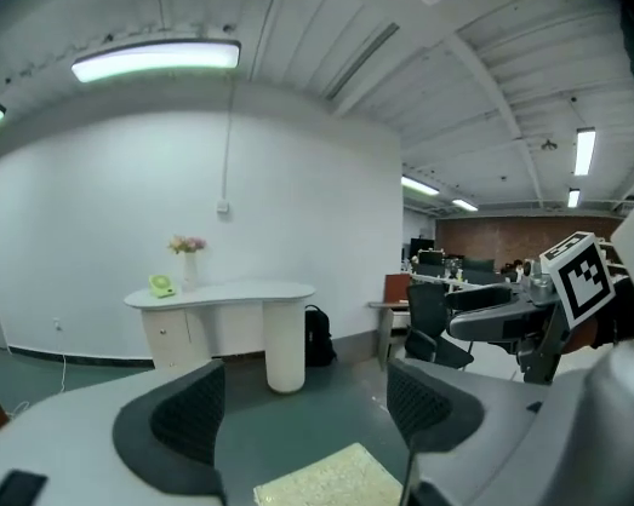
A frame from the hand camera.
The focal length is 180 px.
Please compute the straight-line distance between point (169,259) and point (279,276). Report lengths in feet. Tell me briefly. 3.0 ft or so.
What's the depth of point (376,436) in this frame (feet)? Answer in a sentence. I'd estimate 2.4 ft.
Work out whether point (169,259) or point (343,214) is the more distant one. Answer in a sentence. Point (343,214), it's more distant.
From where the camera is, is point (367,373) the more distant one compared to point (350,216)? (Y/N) N
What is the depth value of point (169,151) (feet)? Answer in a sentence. It's 3.7 ft away.
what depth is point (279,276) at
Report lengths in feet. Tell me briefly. 5.2 ft or so.
